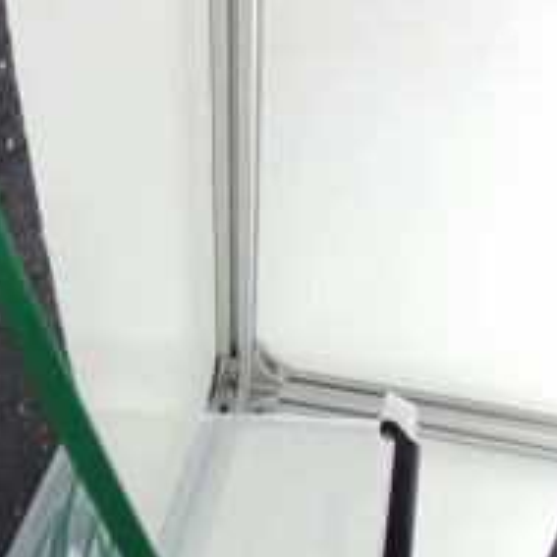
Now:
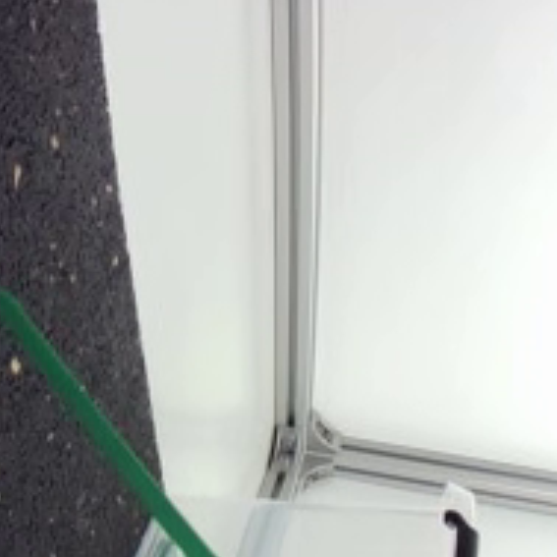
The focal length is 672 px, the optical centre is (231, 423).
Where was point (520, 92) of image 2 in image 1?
[470, 8]
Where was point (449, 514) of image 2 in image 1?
[387, 424]
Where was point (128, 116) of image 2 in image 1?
out of view
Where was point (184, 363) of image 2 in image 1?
[103, 274]
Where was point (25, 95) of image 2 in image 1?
out of view
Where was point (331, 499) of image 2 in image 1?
[275, 433]
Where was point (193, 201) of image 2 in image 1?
[111, 101]
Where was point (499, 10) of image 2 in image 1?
out of view
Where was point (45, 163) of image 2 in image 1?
out of view
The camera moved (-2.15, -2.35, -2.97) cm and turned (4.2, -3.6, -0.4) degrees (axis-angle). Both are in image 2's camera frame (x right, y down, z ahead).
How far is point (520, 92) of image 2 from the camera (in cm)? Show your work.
Same point in image 1: (470, 8)
Lens distortion: too large to triangulate
Depth ≈ 51.9 cm
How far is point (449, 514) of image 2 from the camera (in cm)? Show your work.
Same point in image 1: (387, 424)
Lens distortion: too large to triangulate
Depth ≈ 33.3 cm
